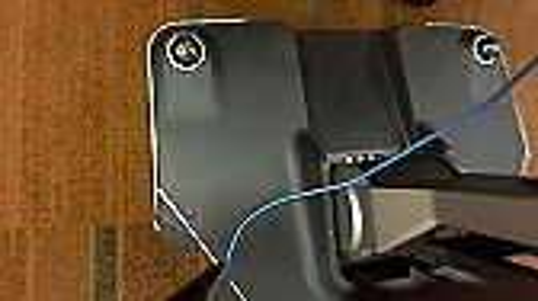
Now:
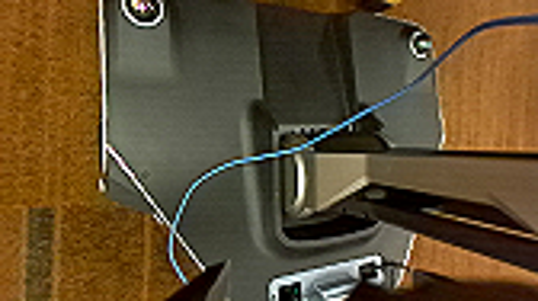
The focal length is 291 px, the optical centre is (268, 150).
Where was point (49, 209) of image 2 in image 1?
[113, 226]
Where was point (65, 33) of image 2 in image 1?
[123, 63]
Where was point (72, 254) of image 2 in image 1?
[132, 270]
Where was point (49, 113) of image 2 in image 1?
[111, 136]
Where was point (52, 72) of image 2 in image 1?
[113, 98]
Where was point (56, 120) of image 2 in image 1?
[117, 142]
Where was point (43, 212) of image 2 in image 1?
[107, 229]
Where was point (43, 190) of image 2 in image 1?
[107, 208]
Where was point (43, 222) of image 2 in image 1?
[107, 238]
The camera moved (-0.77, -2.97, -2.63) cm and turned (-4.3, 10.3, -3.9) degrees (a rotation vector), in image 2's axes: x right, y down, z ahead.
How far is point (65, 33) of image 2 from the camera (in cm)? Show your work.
Match in image 1: (123, 63)
Lens distortion: small
With the camera's turn undone = (123, 63) rotated by (4.3, -10.3, 3.9) degrees = (53, 13)
Shift in y = 13 − 33 = -20 px
Pixels from centre = 13 − 150 = -137 px
Depth = (focal length × move down − pixels from centre × move ahead) / shift = (291 × (-2.97) − (-137) × (-2.63)) / (-20) = (-864.27 − 360.31) / (-20) = -1224.58 / (-20) = 61.2 cm
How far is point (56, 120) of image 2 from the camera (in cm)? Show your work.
Match in image 1: (117, 142)
Lens distortion: small
With the camera's turn undone = (117, 142) rotated by (4.3, -10.3, 3.9) degrees = (43, 104)
Shift in y = 104 − 120 = -16 px
Pixels from centre = 104 − 150 = -46 px
Depth = (focal length × move down − pixels from centre × move ahead) / shift = (291 × (-2.97) − (-46) × (-2.63)) / (-16) = (-864.27 − 120.98) / (-16) = -985.25 / (-16) = 61.6 cm
